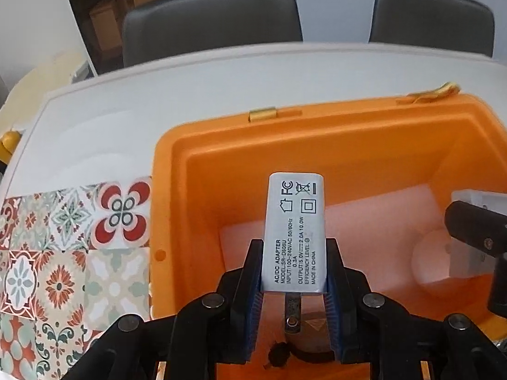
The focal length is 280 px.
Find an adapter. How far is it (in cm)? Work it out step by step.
Pixel: (295, 232)
Edges: (264, 232), (325, 233)
Size in pixels = √((325 - 264)² + (233 - 232)²) = 61 px
Real size ≈ 2.1 cm
Distance = focal length × real size / size in pixels = 280 × 2.1 / 61 = 9.6 cm
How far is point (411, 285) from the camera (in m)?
0.257
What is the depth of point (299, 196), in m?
0.106
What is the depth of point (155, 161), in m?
0.173
